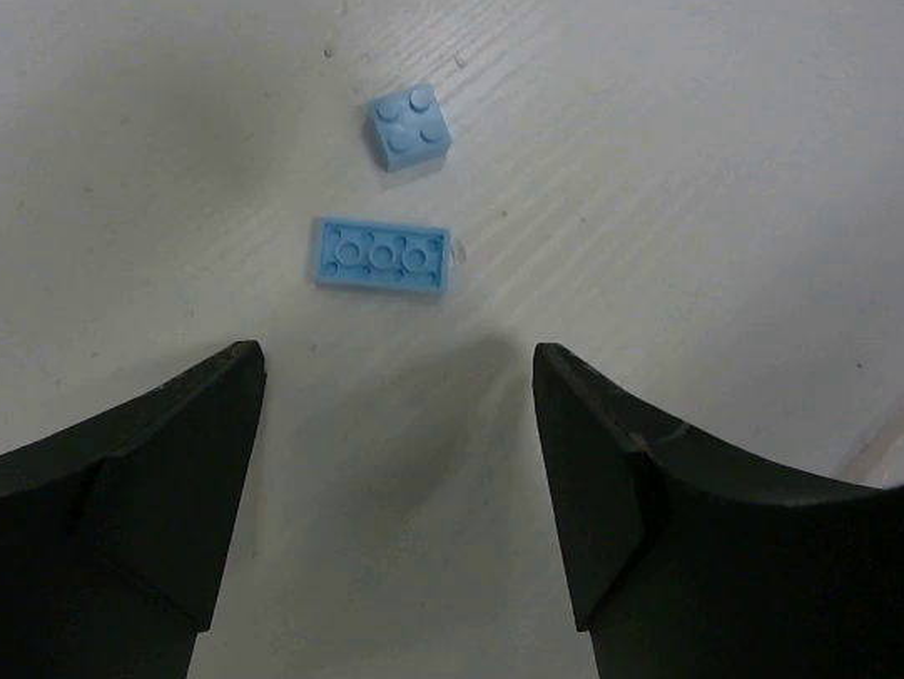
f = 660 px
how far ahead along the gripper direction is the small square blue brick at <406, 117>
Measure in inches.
1.9
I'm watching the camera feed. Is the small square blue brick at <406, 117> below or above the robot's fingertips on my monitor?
above
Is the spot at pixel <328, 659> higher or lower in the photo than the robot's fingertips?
lower
